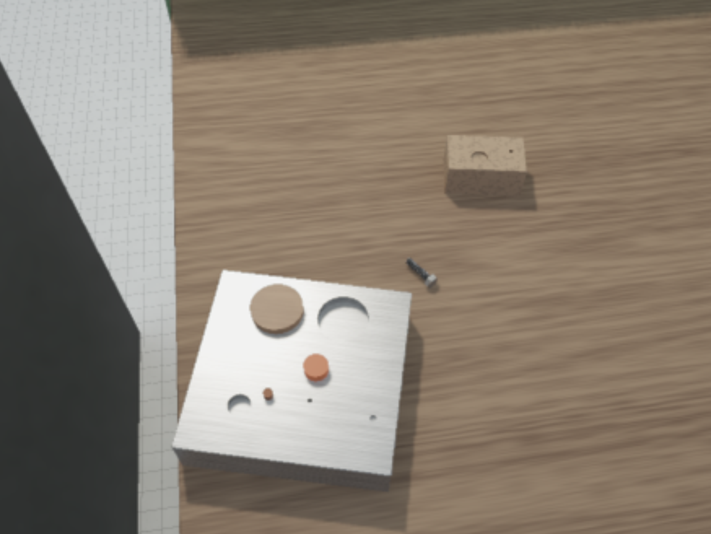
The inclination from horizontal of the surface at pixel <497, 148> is 0 degrees.
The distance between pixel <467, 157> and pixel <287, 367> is 309 mm.
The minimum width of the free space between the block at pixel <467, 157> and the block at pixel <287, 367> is 165 mm.
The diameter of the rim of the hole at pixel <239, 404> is 21 mm.
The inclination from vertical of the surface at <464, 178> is 1 degree.
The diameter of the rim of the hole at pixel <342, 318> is 47 mm.
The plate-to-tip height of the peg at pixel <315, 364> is 9 mm.
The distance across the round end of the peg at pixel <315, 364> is 22 mm.
